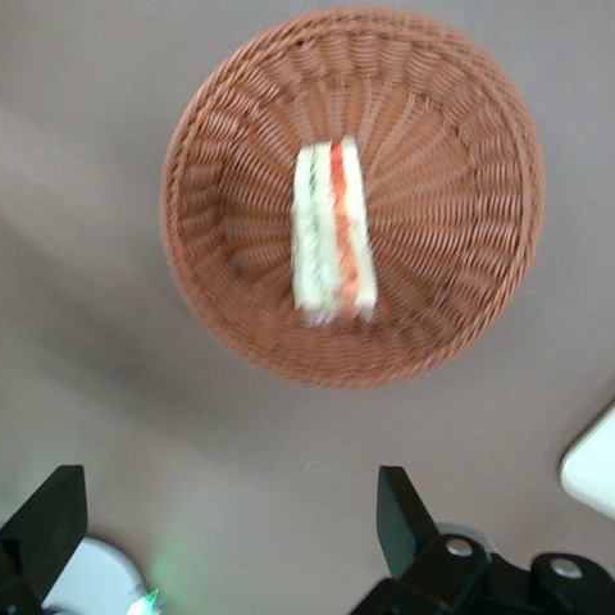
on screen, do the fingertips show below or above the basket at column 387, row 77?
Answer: below
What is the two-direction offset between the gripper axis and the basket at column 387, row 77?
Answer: 0.103 meters to the right / 0.197 meters up
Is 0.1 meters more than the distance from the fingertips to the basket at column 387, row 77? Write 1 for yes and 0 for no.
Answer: 0
